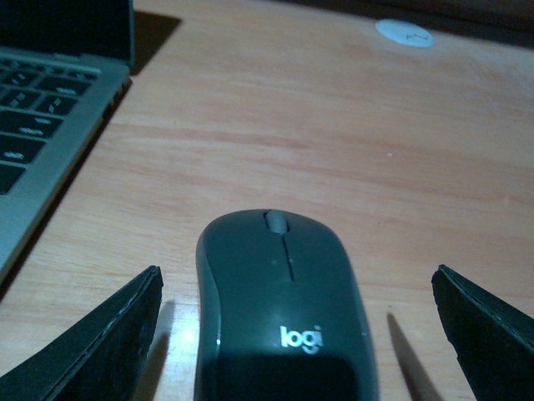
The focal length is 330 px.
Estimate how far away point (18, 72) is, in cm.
19.7
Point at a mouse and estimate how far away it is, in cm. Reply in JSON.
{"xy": [284, 310], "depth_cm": 9.4}
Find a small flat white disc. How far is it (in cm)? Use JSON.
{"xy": [405, 32], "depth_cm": 37.5}
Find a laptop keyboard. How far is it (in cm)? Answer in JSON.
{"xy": [37, 134], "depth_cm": 16.2}
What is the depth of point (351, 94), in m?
0.264
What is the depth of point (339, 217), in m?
0.178
